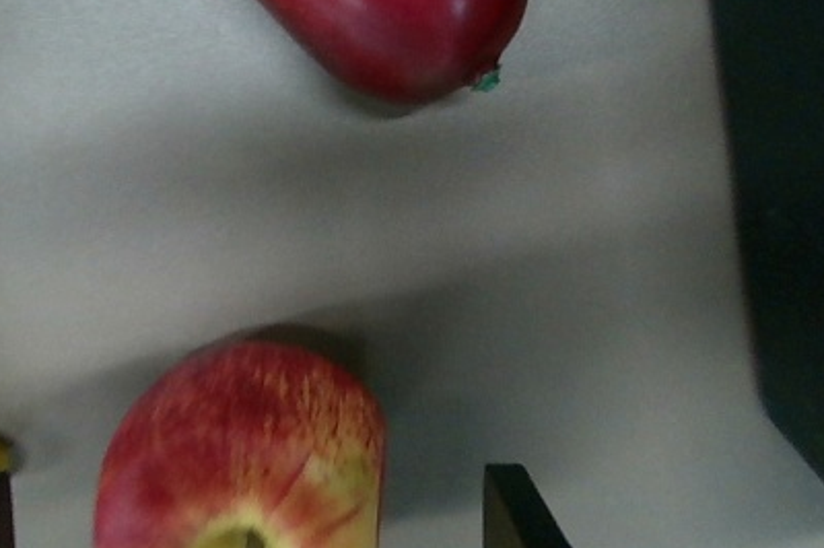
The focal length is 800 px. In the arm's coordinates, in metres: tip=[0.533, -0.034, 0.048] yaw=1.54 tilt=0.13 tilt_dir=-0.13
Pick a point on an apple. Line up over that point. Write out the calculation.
Apple: at (244, 464)
Going straight down, the gripper lands at: (252, 485)
Error right in the image: about -0.002 m
Error up in the image: about 0.006 m
Image right, in the arm's axes = (cos(yaw), sin(yaw)) = (cos(1.54), sin(1.54)) = (0.031, 1.000)
Image up, in the arm's axes = (-sin(yaw), cos(yaw)) = (-1.000, 0.031)
Move = error right * image right + error up * image up = -0.002 * (0.031, 1.000) + 0.006 * (-1.000, 0.031) = (-0.006, -0.002) m
Target = tip + move = (0.533, -0.034) + (-0.006, -0.002) = (0.527, -0.036) m
Length of the move = sqrt((-0.006)^2 + (-0.002)^2) = 0.006 m
Lined up before moving (within 0.02 m)? 0.006 < 0.02, so yes
